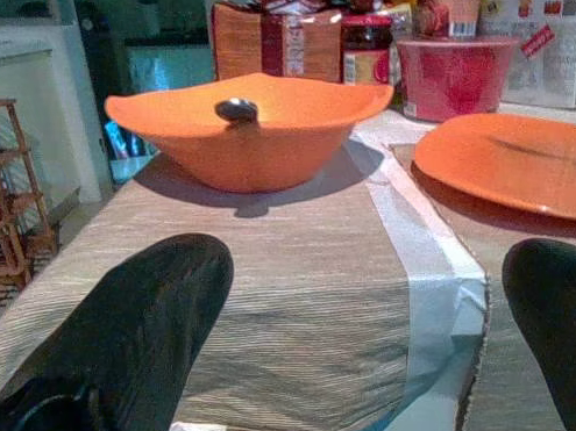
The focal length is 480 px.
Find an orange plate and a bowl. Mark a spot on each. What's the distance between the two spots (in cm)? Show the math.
Orange plate: at (514, 145), depth ~ 38.6 cm
Bowl: at (453, 77), depth ~ 46.5 cm
Gap across the image ~ 8.4 cm
Depth gap = 46.5 - 38.6 = 7.9 cm
Distance = sqrt(gap across the image**2 + depth gap**2) = sqrt(8.4**2 + 7.9**2) = 11.5 cm
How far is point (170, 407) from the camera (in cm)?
7.7
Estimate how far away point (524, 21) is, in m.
0.53
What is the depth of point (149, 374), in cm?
6.7
